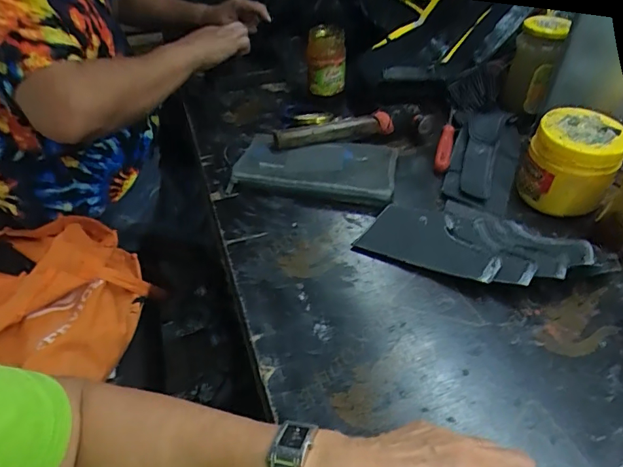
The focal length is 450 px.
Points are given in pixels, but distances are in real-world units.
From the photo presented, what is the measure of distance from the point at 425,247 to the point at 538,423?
0.195 m

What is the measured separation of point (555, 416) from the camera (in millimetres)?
358

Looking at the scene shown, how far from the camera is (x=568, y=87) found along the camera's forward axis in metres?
0.565

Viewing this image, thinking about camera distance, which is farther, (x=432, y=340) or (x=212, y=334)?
(x=212, y=334)

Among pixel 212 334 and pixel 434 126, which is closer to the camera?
pixel 434 126

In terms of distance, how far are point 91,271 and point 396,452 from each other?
56.4 cm

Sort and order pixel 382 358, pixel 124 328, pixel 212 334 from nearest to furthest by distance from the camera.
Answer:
pixel 382 358
pixel 124 328
pixel 212 334

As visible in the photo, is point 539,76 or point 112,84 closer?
point 112,84

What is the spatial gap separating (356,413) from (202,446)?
5.23 inches

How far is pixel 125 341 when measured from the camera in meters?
0.649

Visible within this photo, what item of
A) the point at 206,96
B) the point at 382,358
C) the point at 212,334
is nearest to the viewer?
the point at 382,358

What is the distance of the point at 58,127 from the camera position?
1.887ft

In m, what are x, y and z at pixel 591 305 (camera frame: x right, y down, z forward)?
(0.272, 0.069, 0.437)

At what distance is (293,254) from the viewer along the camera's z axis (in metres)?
0.503

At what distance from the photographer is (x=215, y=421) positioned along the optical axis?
303 millimetres

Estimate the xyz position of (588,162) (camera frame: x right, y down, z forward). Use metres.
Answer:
(0.287, -0.074, 0.468)

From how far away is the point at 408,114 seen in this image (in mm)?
623

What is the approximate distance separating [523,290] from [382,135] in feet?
0.943

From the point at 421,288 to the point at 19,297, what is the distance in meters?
0.548

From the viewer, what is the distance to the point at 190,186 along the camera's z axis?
0.800 metres

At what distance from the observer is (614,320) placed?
42.3 cm

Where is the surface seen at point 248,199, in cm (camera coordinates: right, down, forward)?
(-7.9, -4.2, 56.4)

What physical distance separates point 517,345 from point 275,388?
0.220 meters
